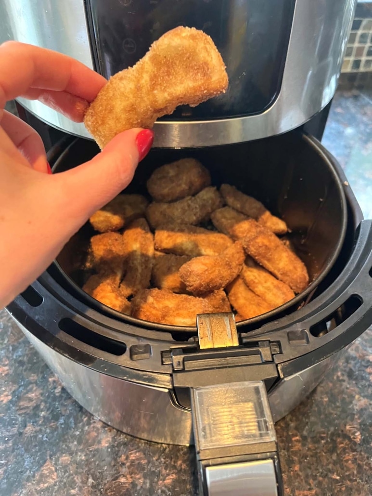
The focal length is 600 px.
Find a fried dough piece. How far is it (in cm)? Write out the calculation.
Pixel: (158, 84)
Edges: (86, 128), (216, 49)
Apparent size = √((216 − 86)² + (128 − 49)²) = 152 px
Actual size ≈ 8.0 cm
Distance = focal length × actual size ÷ apparent size = 600 × 8.0 ÷ 152 = 31.6 cm
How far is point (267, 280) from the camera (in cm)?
44.6
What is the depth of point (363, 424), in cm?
38.0
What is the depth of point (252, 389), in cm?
29.8
